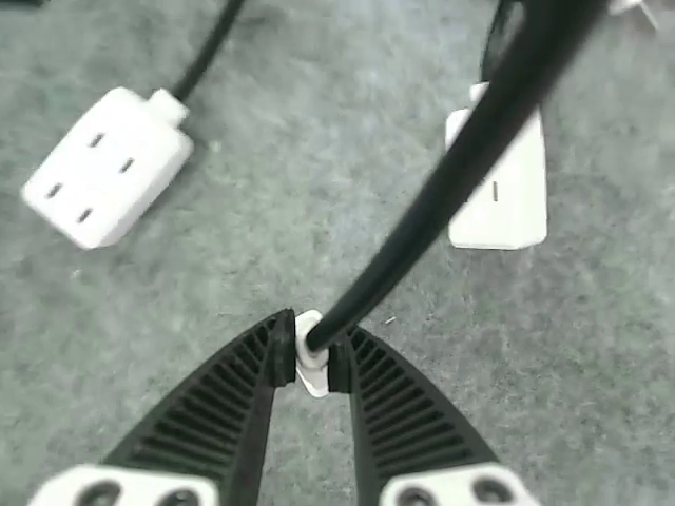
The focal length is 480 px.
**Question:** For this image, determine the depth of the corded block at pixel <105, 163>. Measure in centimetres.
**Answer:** about 16.1 centimetres

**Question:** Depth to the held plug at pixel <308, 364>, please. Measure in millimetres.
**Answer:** about 127 millimetres

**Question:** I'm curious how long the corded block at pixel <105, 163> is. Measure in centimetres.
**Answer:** about 6.0 centimetres

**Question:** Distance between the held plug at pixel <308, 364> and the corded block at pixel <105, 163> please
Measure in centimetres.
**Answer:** about 9.7 centimetres

